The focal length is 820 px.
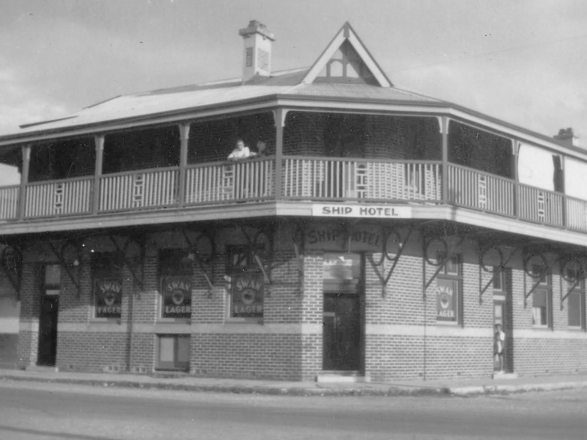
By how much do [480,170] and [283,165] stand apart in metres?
4.53

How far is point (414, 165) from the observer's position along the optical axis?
16943 millimetres

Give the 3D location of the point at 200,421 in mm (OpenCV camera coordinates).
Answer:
(-1258, 2710, 11040)

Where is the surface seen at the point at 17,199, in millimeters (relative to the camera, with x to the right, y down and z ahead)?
(-6802, -505, 20208)

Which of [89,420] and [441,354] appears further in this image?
[441,354]

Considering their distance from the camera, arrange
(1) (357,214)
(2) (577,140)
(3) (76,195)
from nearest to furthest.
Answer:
(1) (357,214), (3) (76,195), (2) (577,140)

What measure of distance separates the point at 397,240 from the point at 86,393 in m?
7.11

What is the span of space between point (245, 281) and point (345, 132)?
4.00 meters

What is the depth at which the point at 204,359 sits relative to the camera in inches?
721

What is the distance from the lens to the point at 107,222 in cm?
1858

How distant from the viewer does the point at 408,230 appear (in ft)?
58.3

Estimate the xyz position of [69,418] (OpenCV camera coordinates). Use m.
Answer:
(-3.06, 2.71, 11.16)

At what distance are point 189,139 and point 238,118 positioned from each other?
5.25 feet

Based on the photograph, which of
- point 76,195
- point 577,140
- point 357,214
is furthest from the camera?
point 577,140

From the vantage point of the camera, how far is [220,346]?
713 inches

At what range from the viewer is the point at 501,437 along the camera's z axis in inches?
393

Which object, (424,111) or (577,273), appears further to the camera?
(577,273)

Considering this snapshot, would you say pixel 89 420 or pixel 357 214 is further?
pixel 357 214

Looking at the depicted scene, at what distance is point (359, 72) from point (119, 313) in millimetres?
8205

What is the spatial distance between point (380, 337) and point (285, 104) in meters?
5.30

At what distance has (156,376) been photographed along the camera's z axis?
60.2ft

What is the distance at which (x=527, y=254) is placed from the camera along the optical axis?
816 inches

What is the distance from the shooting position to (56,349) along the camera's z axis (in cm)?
2084
